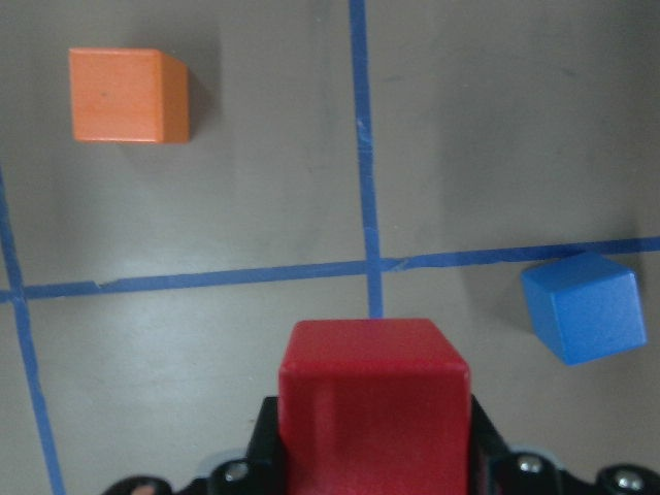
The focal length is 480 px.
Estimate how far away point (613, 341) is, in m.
0.281
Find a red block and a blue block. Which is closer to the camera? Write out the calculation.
Red block: at (374, 391), depth ≈ 12.5 cm
Blue block: at (583, 296), depth ≈ 27.7 cm
Depths: 12.5 < 27.7
Closer: red block
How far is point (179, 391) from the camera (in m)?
0.344
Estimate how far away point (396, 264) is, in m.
0.324
